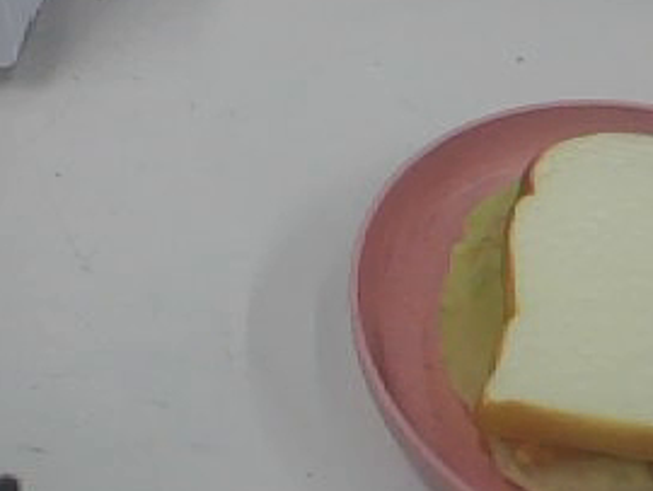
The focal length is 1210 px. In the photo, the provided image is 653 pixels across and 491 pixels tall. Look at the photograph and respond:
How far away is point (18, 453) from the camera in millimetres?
411

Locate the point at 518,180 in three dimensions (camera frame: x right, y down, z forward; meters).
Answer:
(0.077, -0.026, 0.482)

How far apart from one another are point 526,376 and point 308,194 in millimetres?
151

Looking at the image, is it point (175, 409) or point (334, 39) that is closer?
point (175, 409)

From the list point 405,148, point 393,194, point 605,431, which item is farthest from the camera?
point 405,148

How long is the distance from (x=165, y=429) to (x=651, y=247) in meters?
0.178

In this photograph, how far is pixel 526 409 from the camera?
0.373 m

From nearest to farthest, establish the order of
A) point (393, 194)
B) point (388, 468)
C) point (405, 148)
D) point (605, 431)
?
point (605, 431)
point (388, 468)
point (393, 194)
point (405, 148)

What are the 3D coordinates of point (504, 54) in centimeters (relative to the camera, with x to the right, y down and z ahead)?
(8.3, -8.9, 56.1)

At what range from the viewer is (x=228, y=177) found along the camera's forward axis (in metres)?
0.501

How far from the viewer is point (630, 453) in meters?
0.378

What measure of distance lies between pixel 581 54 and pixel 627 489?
9.70 inches

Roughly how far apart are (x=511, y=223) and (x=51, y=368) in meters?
0.171

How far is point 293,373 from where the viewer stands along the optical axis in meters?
0.435

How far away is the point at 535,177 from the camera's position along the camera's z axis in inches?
16.98

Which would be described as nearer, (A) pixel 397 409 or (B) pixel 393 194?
(A) pixel 397 409

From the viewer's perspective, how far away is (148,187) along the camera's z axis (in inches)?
19.59

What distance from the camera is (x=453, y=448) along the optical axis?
0.402 meters

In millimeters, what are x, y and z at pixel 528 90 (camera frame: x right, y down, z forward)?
(91, -70, 543)

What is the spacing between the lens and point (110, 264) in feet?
1.537

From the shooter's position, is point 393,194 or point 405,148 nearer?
point 393,194

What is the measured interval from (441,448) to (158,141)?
0.194 m
